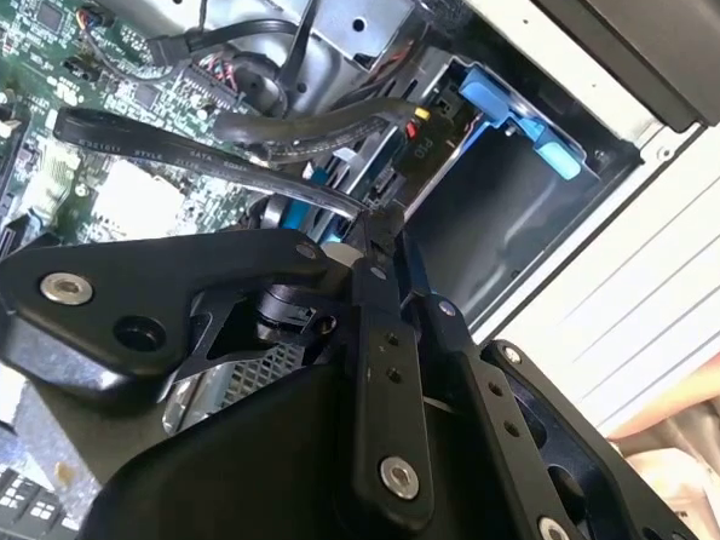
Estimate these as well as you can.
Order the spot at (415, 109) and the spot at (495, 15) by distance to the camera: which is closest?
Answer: The spot at (495, 15).
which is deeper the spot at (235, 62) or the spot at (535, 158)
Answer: The spot at (235, 62).
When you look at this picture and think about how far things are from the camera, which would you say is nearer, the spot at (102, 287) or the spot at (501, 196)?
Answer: The spot at (102, 287).
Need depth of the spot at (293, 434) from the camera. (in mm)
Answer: 72 millimetres.
